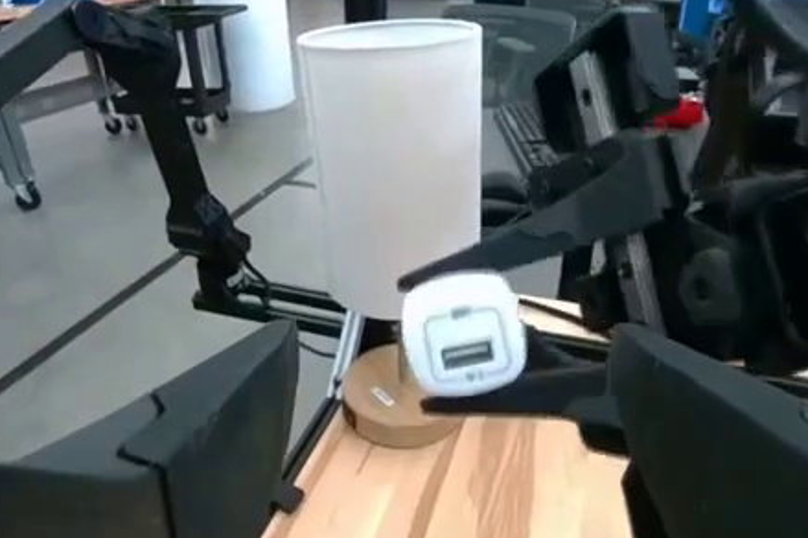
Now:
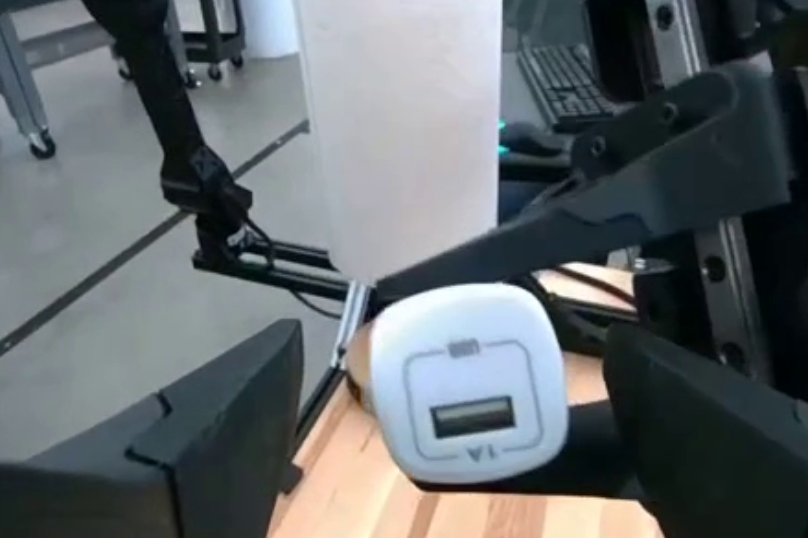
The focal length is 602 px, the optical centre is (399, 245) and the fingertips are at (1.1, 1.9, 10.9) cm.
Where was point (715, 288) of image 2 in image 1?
[626, 282]
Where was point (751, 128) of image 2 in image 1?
[638, 172]
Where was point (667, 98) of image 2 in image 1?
[586, 154]
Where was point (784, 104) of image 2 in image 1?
[662, 156]
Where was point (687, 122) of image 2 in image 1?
[600, 169]
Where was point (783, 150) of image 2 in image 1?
[661, 187]
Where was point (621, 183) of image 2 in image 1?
[556, 209]
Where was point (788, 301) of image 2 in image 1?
[672, 288]
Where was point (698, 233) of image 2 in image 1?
[614, 246]
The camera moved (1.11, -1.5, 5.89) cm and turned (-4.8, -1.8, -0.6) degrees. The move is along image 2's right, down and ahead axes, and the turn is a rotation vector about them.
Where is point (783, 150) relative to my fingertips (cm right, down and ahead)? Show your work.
Match in image 1: (661, 187)
Lens distortion: small
With the camera's turn undone = (661, 187) rotated by (4.8, 1.8, 0.6) degrees = (688, 137)
Parallax in x = 688 - 783 = -95 px
Pixels from centre = 688 - 399 = 289 px
Depth = (focal length * move right - pixels from centre * move ahead) / parallax = (602 * 1.11 - 289 * 5.89) / (-95) = (668.22 - 1702.21) / (-95) = -1033.99 / (-95) = 10.9 cm
Right of the camera = (x - centre x) * depth / focal length = (783 - 399) * 10.9 / 602 = 7.0 cm
Down from the camera = (y - centre y) * depth / focal length = (150 - 245) * 10.9 / 602 = -1.7 cm
Offset = (right, down, depth) - fingertips = (7.0, -1.7, 10.9) - (1.1, 1.9, 10.9) = (5.9, -3.6, 0.0) cm
Is that point where the fingertips would close? no
